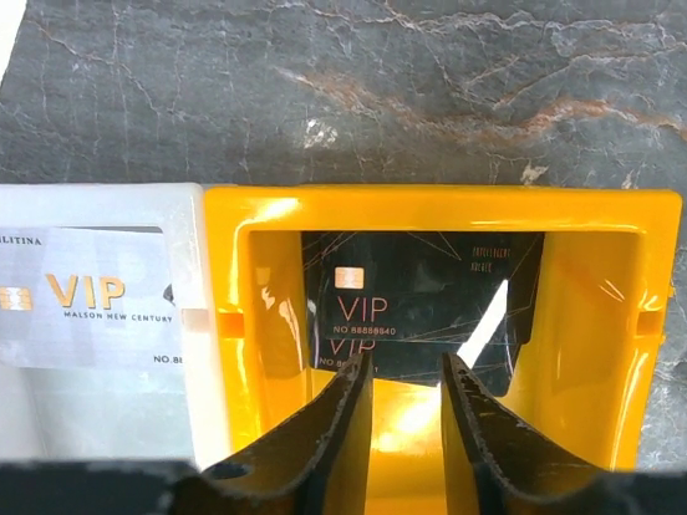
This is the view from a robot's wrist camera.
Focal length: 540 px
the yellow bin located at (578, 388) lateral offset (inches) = right 2.3
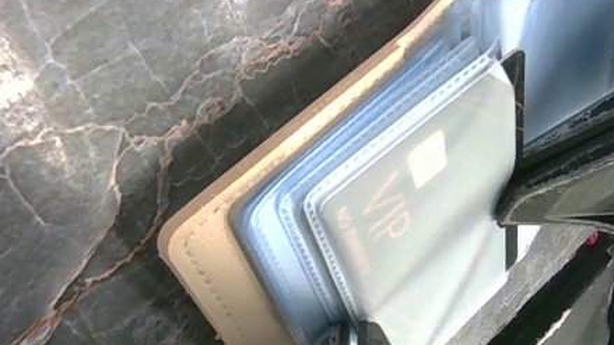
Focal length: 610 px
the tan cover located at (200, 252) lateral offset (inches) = left 1.0
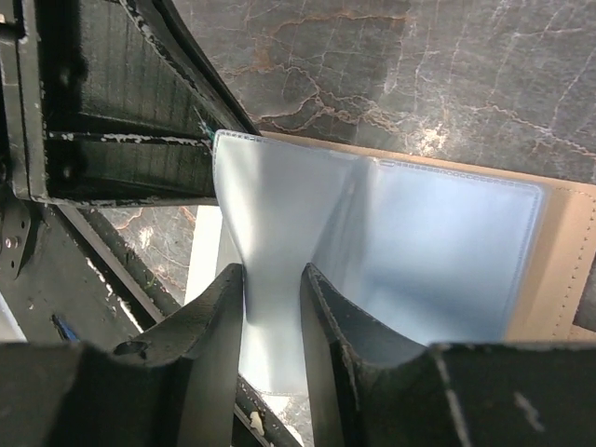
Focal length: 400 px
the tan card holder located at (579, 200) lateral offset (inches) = right 3.6
